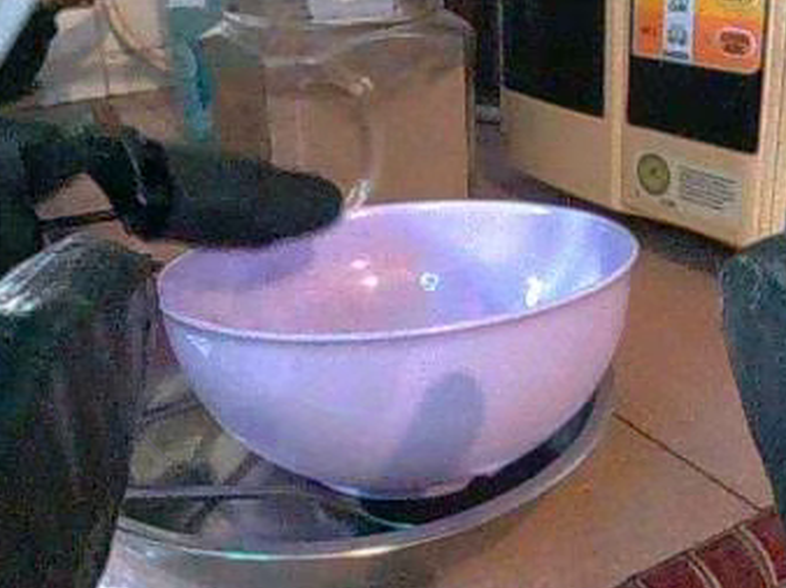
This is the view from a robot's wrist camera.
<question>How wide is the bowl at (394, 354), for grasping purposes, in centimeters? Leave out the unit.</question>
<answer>11.7</answer>
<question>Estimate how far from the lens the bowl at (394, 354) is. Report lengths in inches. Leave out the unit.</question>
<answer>8.7</answer>
